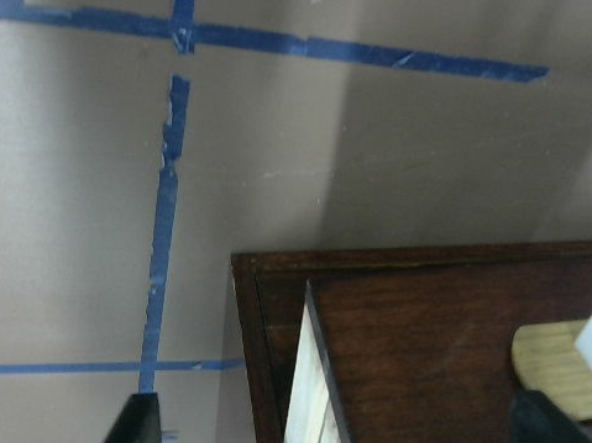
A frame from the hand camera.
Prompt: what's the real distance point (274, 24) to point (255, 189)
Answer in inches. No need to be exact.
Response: 4

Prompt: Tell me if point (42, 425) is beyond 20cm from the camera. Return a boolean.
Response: True

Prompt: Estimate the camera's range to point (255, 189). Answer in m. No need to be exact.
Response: 0.31

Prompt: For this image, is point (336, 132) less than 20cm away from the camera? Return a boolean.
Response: False

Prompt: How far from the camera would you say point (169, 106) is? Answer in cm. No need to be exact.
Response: 27

